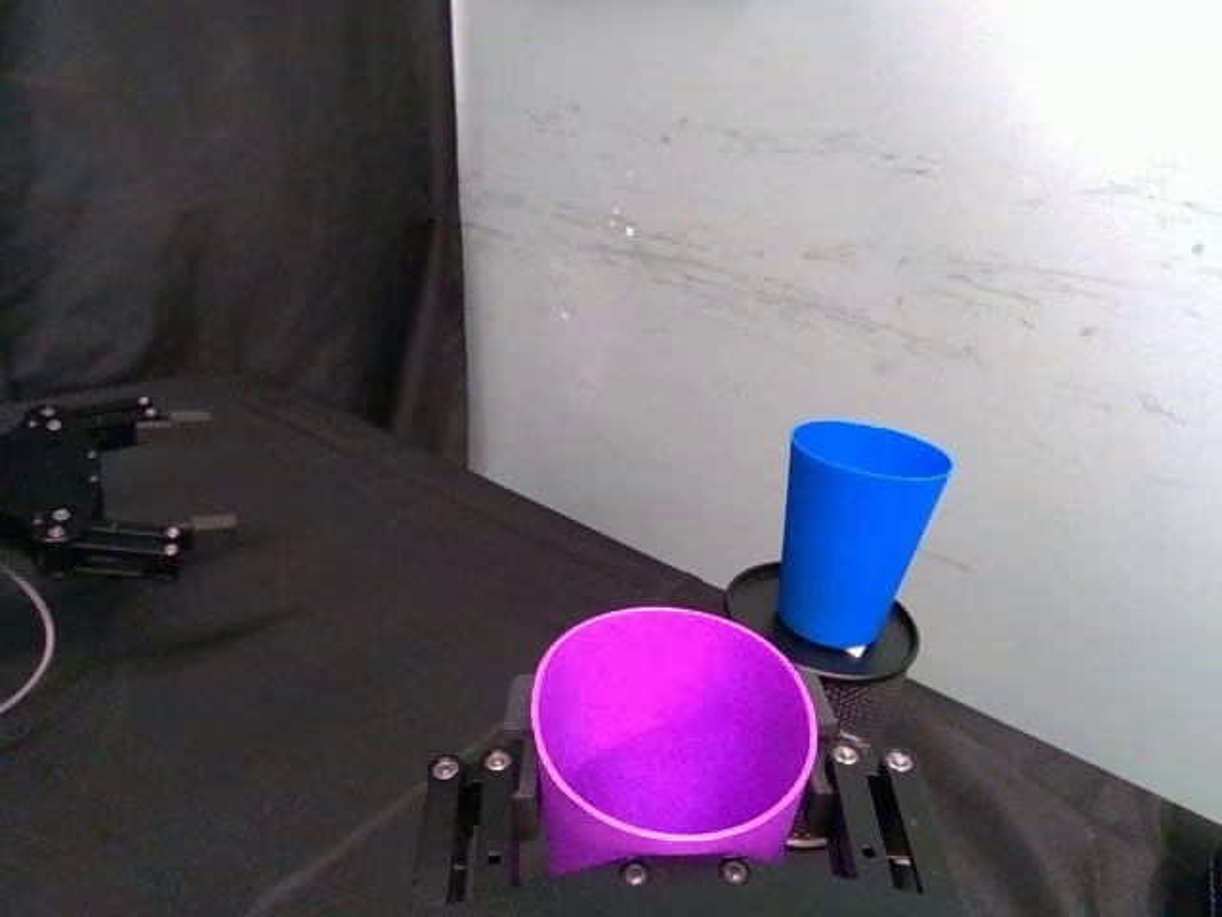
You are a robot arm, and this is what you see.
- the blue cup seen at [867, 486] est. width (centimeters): 5.1
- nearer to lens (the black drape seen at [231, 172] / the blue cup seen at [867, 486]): blue cup
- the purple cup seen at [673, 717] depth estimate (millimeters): 165
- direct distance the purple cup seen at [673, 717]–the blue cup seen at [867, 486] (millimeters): 143
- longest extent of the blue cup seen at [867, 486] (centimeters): 9.9
